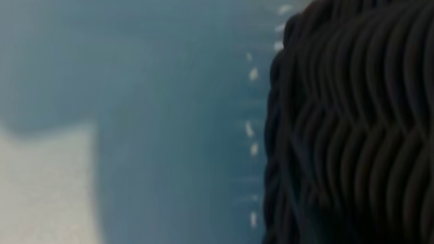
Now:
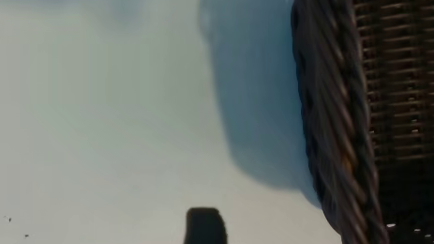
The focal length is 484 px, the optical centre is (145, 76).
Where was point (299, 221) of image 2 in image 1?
out of view
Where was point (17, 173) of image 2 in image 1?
out of view
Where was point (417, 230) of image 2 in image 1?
out of view
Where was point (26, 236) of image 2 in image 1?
out of view
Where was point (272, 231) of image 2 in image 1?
out of view
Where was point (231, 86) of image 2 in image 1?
[191, 163]
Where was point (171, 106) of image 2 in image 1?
[87, 196]
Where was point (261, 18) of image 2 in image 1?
[247, 52]
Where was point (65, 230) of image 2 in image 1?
out of view
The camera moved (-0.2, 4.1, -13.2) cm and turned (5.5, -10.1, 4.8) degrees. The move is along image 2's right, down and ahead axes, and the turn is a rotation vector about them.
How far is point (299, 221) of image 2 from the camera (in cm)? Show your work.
Match in image 1: out of view, so can't triangulate
Estimated depth ≈ 31.2 cm
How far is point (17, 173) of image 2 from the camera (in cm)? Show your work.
Match in image 1: out of view, so can't triangulate
Estimated depth ≈ 28.6 cm
